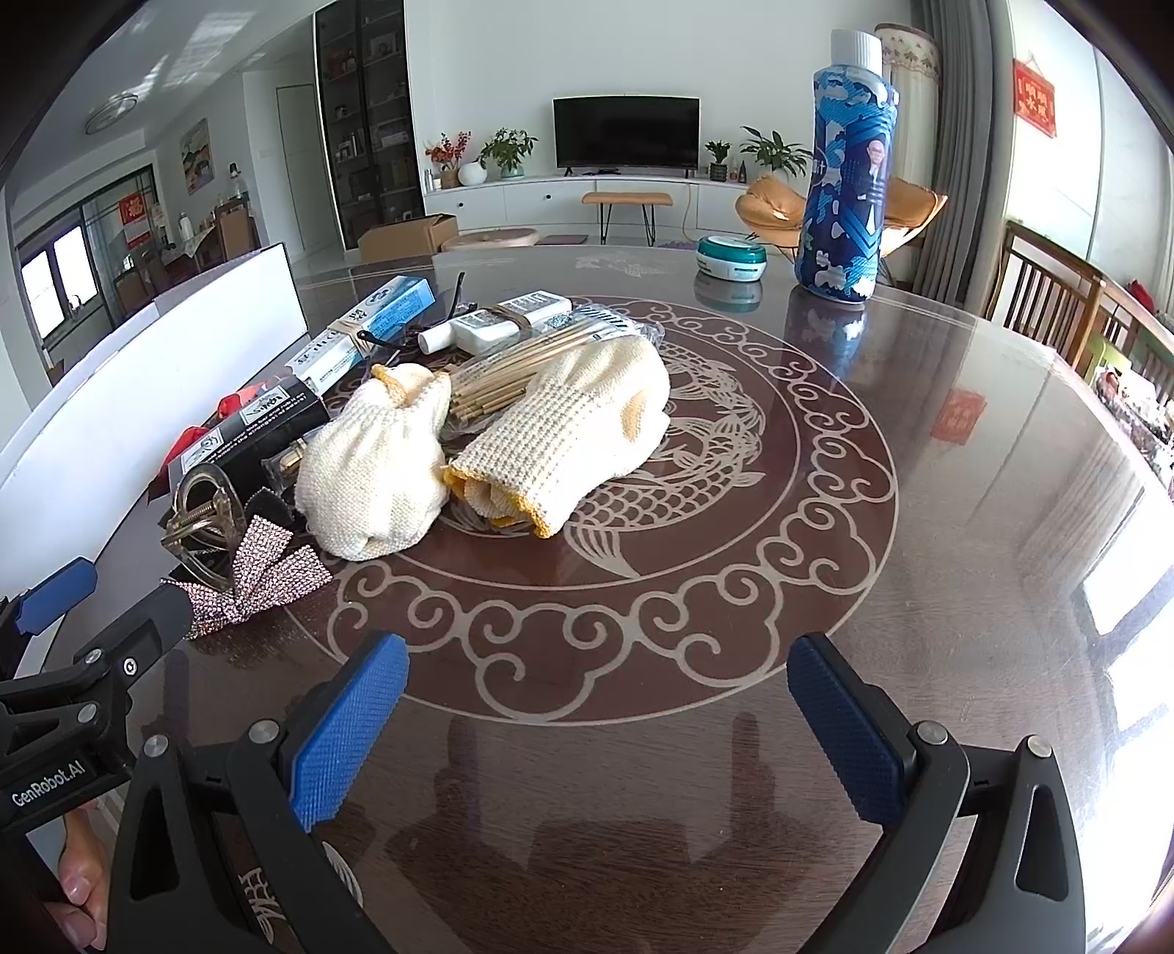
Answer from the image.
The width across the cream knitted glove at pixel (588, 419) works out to 5 cm.
